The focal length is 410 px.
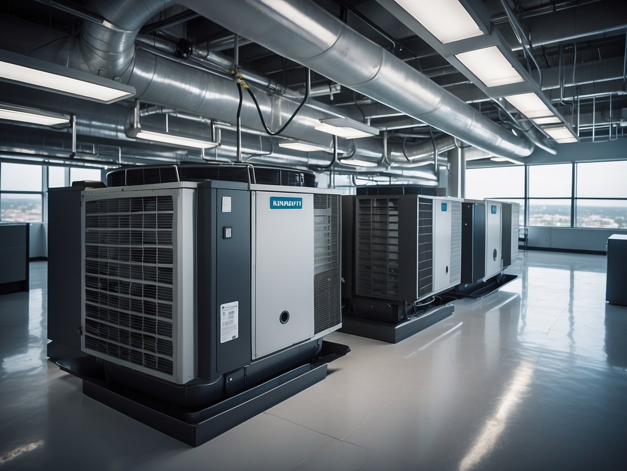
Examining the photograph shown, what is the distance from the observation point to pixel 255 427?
7.75ft

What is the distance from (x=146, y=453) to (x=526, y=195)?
12.7 m

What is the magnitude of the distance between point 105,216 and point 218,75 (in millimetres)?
2316

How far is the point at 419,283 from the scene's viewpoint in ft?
12.9

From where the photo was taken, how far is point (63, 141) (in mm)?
6380

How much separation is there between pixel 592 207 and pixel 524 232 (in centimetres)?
178

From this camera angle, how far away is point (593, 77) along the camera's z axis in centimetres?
472

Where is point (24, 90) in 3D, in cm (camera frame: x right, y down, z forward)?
(-299, -149, 433)

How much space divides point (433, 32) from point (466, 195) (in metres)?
11.8

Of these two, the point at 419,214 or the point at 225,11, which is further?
the point at 419,214

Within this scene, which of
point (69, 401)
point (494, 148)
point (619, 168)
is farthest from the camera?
point (619, 168)

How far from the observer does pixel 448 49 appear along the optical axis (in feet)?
8.67

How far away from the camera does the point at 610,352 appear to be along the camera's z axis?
11.8 ft

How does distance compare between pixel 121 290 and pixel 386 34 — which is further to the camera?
pixel 386 34

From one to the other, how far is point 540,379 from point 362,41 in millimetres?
2827

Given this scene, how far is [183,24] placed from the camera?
3998 millimetres

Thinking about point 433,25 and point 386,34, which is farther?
point 386,34

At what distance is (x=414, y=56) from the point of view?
191 inches

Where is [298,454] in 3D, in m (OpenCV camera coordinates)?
(-0.08, 1.10, 2.09)

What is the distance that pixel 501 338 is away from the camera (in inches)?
158

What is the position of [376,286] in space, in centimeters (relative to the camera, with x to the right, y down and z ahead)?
(62, 51, 408)

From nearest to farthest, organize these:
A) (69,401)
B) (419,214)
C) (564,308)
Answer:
(69,401) → (419,214) → (564,308)

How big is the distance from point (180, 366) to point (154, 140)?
12.6ft
